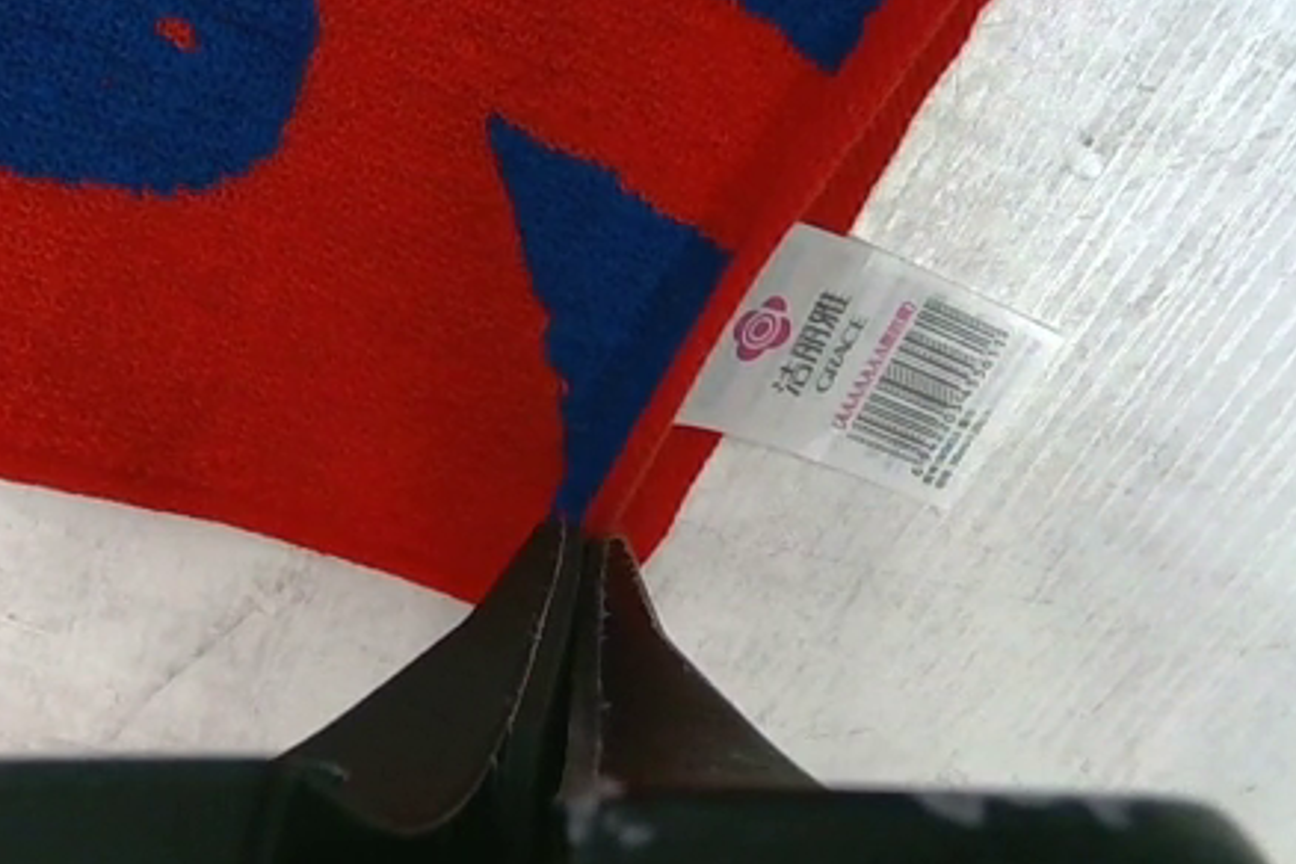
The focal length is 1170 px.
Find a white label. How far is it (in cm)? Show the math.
Position in the image: (859, 362)
Edge pixels: (829, 464), (918, 271)
Size in the image = √((918 - 829)² + (464 - 271)²) = 213 px
Physical size ≈ 2.9 cm
Distance = focal length · physical size / size in the image = 1170 · 2.9 / 213 = 15.9 cm
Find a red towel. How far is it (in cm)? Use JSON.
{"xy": [276, 119], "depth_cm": 13.5}
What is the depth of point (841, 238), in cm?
14.8
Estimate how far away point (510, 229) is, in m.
0.143
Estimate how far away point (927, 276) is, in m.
0.151
